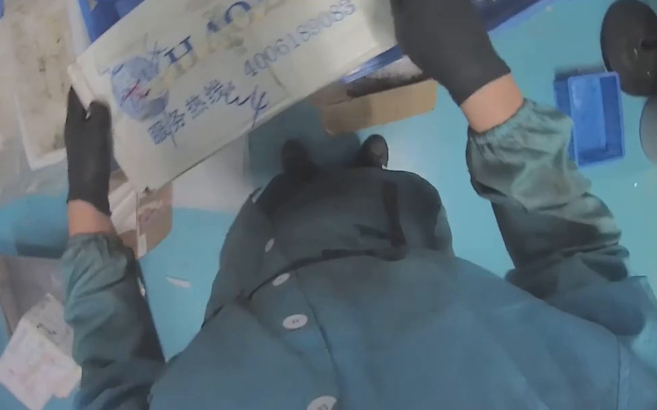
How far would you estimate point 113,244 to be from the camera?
40.6cm

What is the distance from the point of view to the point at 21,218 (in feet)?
4.86

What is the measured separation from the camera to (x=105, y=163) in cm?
42.2

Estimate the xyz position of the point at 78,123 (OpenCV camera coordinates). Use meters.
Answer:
(-0.287, -0.089, 0.410)

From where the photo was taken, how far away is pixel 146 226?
128.6 cm

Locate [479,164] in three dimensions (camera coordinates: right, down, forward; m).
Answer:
(0.128, -0.032, 0.335)

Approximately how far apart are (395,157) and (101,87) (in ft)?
3.50

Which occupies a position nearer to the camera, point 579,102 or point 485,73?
point 485,73

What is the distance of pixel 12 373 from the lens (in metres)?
0.82

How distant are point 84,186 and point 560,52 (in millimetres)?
1454

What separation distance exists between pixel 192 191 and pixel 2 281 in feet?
3.37

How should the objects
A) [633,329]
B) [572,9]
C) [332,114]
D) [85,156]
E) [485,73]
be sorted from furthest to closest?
1. [572,9]
2. [332,114]
3. [85,156]
4. [485,73]
5. [633,329]

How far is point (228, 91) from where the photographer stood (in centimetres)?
42.8

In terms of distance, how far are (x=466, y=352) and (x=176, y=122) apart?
0.37 metres

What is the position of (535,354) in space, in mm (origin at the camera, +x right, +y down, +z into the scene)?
(129, 96, 225)

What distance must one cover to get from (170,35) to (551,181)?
40.9 cm

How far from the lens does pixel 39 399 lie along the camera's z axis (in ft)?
2.83

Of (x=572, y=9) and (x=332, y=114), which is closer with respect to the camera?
(x=332, y=114)

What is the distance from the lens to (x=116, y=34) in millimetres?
404

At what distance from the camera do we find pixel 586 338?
0.22m

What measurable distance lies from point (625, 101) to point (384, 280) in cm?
147.4

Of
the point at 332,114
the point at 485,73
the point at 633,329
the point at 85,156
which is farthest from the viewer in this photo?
the point at 332,114
